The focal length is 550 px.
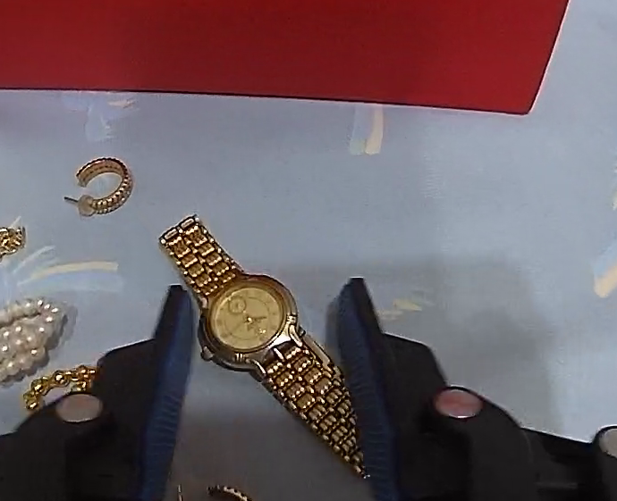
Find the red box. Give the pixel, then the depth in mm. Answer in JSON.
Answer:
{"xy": [226, 49], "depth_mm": 149}

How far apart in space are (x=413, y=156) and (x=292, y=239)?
43 millimetres

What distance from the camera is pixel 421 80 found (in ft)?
0.49

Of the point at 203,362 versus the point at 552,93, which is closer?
the point at 203,362

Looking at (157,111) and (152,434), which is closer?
(152,434)

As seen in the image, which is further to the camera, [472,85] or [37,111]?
[37,111]

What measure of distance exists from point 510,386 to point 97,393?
0.09 m

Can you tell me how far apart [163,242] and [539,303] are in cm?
9.7

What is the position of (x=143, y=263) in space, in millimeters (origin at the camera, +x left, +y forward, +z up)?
(43, 141, -4)

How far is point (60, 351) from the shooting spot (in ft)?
0.42

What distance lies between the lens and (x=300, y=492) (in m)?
0.11

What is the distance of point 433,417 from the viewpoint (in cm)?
8.0

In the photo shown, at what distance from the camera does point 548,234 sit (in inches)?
5.43

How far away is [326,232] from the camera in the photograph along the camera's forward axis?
0.469ft

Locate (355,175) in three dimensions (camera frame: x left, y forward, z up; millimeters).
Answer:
(-13, 151, 20)

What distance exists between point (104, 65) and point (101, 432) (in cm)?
12.6

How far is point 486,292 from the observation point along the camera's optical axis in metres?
0.13

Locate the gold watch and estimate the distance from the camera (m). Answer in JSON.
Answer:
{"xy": [257, 314], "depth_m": 0.127}

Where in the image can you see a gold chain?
(56,384)

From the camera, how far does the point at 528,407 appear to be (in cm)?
11.6
